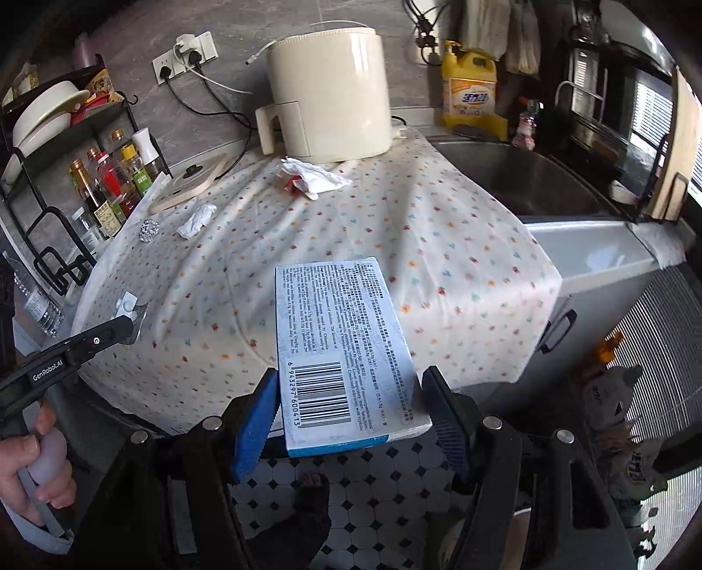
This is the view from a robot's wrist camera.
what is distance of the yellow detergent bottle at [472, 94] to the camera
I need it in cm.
46.4 centimeters
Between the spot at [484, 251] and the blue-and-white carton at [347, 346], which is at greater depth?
The spot at [484, 251]
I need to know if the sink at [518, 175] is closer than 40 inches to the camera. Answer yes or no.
Yes
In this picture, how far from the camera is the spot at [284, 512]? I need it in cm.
81.6 centimeters
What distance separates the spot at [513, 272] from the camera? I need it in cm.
23.6 centimeters
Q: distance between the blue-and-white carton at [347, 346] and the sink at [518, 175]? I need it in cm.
65.2 centimeters
